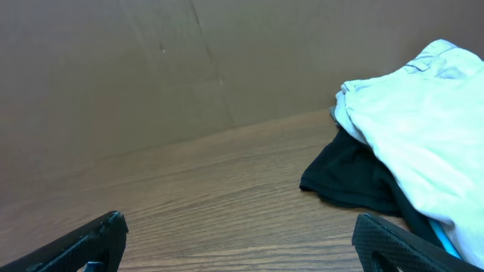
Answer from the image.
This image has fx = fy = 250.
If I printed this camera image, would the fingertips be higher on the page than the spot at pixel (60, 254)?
Yes.
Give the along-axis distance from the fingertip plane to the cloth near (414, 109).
267 mm forward.
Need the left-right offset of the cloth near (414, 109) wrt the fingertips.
Looks like 251 mm right.
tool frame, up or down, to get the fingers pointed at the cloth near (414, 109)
Shift down.
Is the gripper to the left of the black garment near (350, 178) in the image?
Yes
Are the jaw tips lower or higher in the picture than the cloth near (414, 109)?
In the picture, the jaw tips appear lower than the cloth near (414, 109).
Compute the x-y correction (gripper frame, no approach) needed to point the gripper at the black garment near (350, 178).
Shift 149 mm right and 121 mm down.
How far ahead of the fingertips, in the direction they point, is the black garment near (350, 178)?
Roughly 207 mm.
